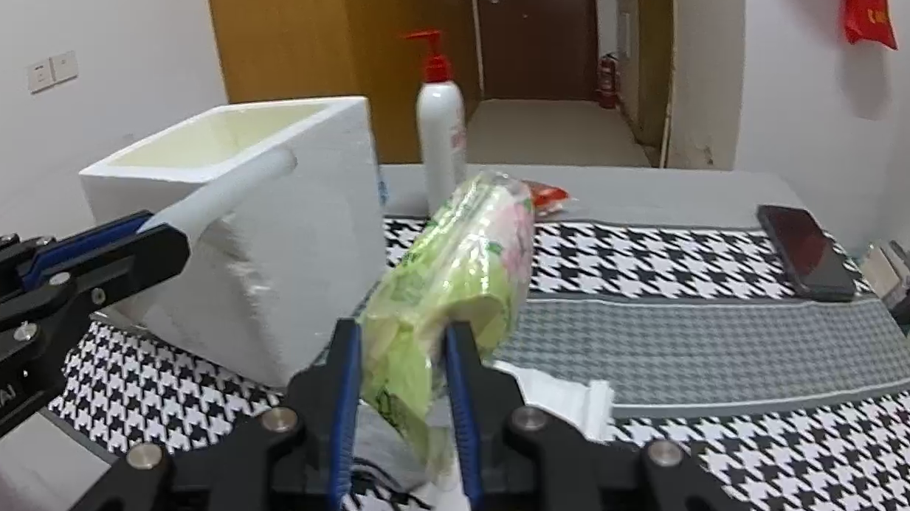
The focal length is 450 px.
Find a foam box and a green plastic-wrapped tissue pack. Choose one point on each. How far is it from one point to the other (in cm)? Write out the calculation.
Foam box: at (263, 288), depth ≈ 26.1 cm
Green plastic-wrapped tissue pack: at (469, 268), depth ≈ 12.3 cm
Gap in the image plane ≈ 10.5 cm
Depth gap = 26.1 - 12.3 = 13.8 cm
Total distance = √(gap in the image plane² + depth gap²) = √(10.5² + 13.8²) = 17.3 cm
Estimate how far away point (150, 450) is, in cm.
6.4
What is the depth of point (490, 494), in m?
0.065
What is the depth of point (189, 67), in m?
1.477
